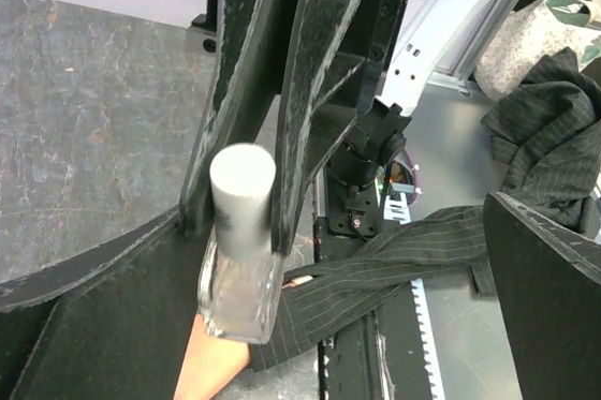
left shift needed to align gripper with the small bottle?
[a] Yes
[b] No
a
